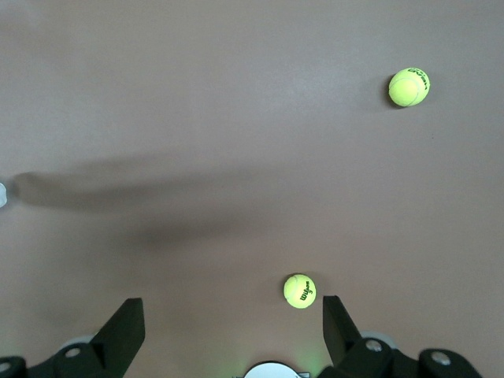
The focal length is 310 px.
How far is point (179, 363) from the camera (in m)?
0.746
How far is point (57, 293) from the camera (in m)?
0.718
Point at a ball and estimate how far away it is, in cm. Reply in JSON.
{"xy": [410, 84], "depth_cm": 52.2}
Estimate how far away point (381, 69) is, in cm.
57.2
